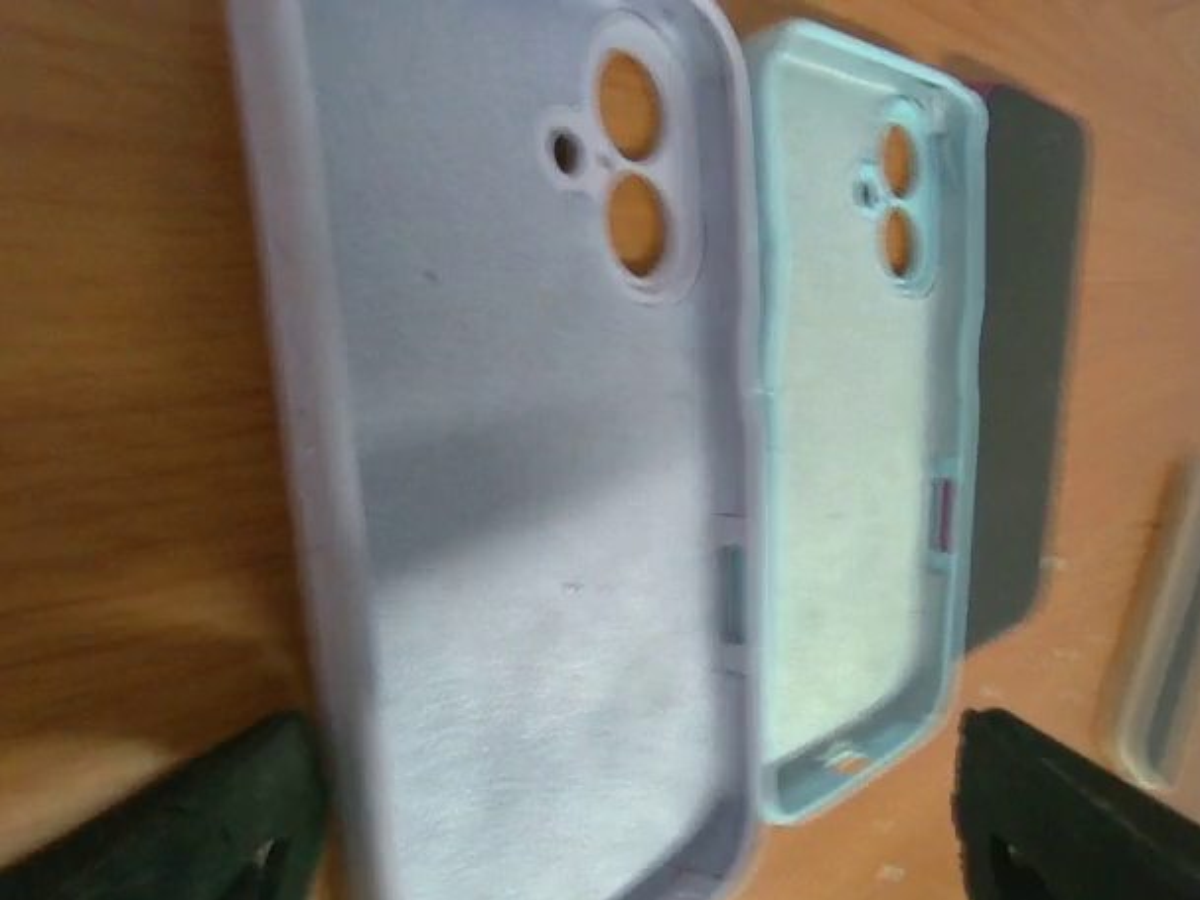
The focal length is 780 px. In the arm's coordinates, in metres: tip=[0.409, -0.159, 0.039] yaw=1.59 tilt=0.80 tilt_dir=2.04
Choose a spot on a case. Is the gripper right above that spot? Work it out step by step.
Case: pixel (520, 425)
Where the gripper would land: (518, 698)
Error right in the image ≈ 0.001 m
Error up in the image ≈ 0.040 m
Image right, in the arm's axes = (cos(yaw), sin(yaw)) = (cos(1.59), sin(1.59)) = (-0.019, 1.000)
Image up, in the arm's axes = (-sin(yaw), cos(yaw)) = (-1.000, -0.019)
Move = error right * image right + error up * image up = 0.001 * (-0.019, 1.000) + 0.040 * (-1.000, -0.019) = (-0.040, 0.000) m
Target = tip + move = (0.409, -0.159) + (-0.040, 0.000) = (0.369, -0.159) m
Length of the move = sqrt((-0.040)^2 + 0.000^2) = 0.040 m
Lined up (within 0.02 m)? 0.040 >= 0.02, so no
